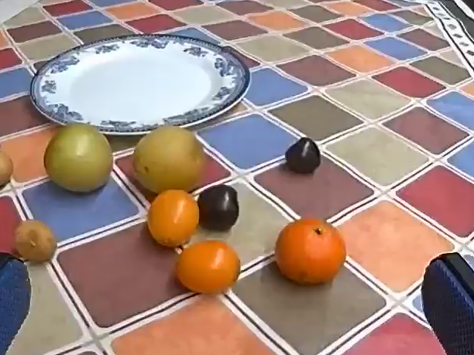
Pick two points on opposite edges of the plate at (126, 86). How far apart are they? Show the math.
True size ≈ 21.6 cm
Edges: (32, 101), (245, 66)
Size in the image = √((245 - 32)² + (101 - 66)²) = 216 px
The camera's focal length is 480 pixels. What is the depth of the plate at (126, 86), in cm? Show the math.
Depth = focal length × true size / size in the image = 480 × 21.6 / 216 = 48.0 cm
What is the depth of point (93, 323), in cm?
23.4
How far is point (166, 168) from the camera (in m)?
0.308
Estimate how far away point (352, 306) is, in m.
0.250
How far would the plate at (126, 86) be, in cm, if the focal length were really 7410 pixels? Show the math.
Depth = focal length × true size / size in the image = 7410 × 21.6 / 216 = 741.0 cm
